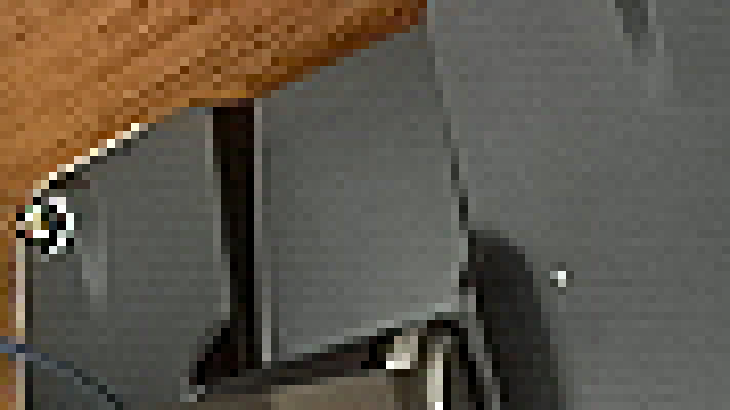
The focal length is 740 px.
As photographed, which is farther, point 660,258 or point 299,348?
point 299,348

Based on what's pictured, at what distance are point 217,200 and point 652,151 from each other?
325mm

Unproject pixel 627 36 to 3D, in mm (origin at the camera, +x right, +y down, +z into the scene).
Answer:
(156, -100, 435)

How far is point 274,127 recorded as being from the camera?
637mm

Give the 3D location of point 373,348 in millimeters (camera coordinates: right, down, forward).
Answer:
(5, 79, 405)

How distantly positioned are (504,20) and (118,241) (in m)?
0.35

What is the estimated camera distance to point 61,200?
659 mm

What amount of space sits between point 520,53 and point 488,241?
124 mm

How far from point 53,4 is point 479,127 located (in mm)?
700

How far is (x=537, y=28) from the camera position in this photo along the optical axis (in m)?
0.47

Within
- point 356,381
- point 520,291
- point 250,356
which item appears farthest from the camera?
point 250,356

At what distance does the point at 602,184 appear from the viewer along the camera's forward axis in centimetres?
41.8

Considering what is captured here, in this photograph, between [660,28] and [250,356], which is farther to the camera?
[250,356]

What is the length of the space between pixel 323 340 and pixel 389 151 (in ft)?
0.48

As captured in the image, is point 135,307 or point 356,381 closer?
point 356,381

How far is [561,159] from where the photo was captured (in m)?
0.44

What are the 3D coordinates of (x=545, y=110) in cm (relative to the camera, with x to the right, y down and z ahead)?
(11.1, -5.8, 45.1)

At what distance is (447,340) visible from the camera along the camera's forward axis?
380 mm

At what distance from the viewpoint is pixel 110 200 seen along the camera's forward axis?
649 millimetres

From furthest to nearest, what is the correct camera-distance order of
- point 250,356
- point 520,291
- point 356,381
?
1. point 250,356
2. point 520,291
3. point 356,381

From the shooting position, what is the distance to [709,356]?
0.36 metres

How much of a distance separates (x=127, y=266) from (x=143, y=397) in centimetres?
10.7

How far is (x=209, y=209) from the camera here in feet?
1.93
